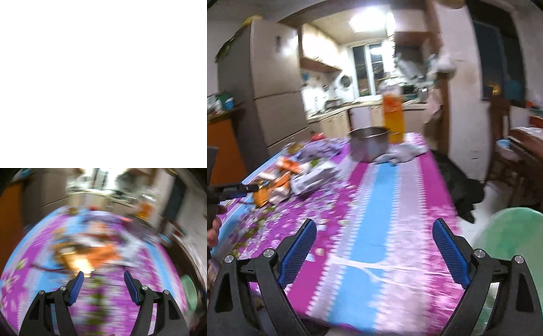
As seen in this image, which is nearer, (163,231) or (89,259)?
(89,259)

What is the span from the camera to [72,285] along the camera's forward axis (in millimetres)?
80

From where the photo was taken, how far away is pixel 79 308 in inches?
5.05

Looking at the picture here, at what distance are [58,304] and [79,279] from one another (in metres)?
0.050

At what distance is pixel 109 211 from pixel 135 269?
148.2cm

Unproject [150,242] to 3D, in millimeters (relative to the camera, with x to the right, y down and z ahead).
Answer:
(266, -62, 392)

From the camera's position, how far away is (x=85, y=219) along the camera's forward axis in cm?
34.5

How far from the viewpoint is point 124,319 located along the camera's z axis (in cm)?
12.8

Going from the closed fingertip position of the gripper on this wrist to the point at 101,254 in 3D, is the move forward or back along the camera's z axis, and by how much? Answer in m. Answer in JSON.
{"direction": "forward", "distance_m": 0.067}

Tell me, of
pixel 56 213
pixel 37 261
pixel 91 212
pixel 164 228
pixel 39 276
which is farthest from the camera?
pixel 164 228

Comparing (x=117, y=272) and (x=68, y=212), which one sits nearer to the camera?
(x=117, y=272)

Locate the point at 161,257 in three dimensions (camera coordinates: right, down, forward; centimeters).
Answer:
(30.3, 2.0, 34.4)

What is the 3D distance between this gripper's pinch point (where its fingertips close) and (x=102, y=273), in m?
0.076

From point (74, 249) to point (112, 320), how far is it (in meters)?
0.189

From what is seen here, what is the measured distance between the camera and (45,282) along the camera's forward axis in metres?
0.141

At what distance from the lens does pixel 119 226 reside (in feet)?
1.434

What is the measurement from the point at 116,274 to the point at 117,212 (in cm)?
152.8

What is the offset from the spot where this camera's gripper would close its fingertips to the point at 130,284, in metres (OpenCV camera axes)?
(0.032, 0.002, -0.045)

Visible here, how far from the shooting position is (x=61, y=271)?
178mm

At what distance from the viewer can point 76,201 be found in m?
1.666

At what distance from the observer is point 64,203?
0.816 meters

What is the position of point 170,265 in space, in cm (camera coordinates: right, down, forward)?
(36.3, 6.4, 32.1)

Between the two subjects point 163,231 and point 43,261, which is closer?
point 43,261

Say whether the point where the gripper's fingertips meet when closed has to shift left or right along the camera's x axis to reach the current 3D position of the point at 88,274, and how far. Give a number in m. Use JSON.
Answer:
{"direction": "left", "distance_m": 0.040}

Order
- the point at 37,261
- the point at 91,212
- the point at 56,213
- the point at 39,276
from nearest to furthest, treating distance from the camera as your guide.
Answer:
the point at 39,276, the point at 37,261, the point at 91,212, the point at 56,213

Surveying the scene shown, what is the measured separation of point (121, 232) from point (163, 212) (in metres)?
1.638

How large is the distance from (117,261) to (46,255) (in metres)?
0.210
